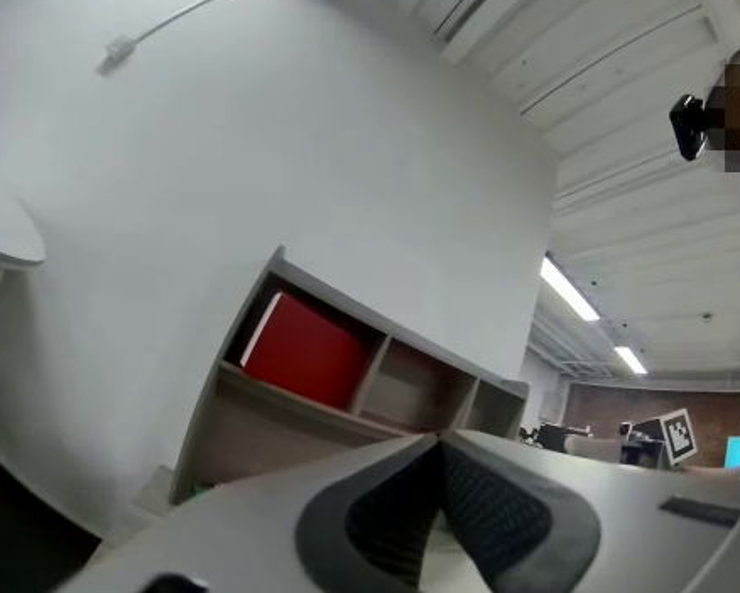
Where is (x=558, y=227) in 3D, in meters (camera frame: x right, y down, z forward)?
(1.573, -0.622, 1.763)

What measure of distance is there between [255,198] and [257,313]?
0.32 m

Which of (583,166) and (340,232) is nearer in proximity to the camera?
(340,232)

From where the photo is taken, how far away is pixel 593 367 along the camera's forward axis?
3.48 metres

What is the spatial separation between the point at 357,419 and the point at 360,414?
0.463 feet

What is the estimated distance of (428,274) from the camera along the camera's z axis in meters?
0.81

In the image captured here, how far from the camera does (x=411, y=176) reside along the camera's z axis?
840mm

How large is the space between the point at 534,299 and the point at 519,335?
0.20 m

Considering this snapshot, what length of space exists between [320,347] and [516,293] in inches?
32.19

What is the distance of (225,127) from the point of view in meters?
0.65

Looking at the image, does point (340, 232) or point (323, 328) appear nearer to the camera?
point (323, 328)

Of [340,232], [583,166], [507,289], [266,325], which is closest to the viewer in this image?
[266,325]

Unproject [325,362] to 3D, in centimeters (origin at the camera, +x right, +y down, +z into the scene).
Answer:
(-10.1, 14.4, 55.9)

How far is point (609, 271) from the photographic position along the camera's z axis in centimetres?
178.6

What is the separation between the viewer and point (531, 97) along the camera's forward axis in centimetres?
107.2

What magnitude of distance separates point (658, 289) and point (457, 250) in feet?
8.45

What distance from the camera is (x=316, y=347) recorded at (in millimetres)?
549

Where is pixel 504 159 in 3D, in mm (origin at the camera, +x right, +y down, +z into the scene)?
(622, -681, 1042)

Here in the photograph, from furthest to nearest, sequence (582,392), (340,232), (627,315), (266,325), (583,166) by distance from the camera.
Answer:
(582,392) → (627,315) → (583,166) → (340,232) → (266,325)

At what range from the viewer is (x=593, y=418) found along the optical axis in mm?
3472

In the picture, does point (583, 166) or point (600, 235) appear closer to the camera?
point (583, 166)

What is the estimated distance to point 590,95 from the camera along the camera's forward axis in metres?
0.85

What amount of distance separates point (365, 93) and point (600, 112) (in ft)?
4.28
